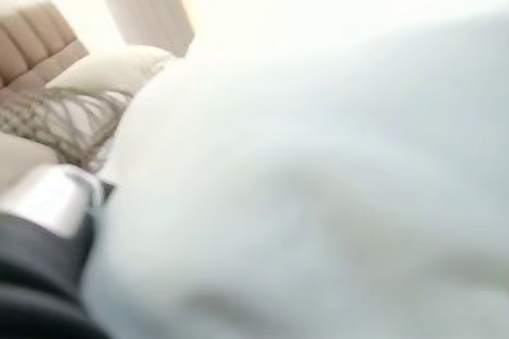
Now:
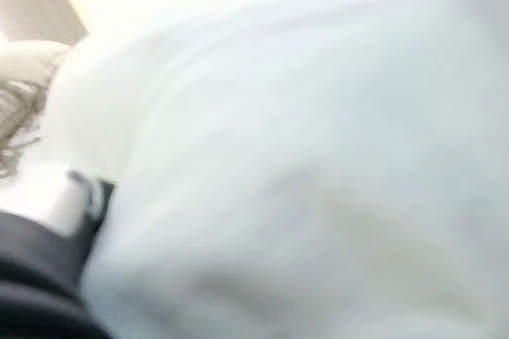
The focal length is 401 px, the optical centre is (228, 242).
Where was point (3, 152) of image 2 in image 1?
[90, 163]
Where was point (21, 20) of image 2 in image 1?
[133, 14]
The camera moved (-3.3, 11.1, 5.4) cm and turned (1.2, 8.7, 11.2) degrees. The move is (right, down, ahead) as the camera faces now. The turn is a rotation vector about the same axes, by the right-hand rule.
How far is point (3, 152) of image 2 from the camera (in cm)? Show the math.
Same point in image 1: (90, 163)
Lens distortion: too large to triangulate
Estimated depth ≈ 96.3 cm
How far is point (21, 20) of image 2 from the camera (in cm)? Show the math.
Same point in image 1: (133, 14)
Lens distortion: too large to triangulate
Estimated depth ≈ 256.2 cm
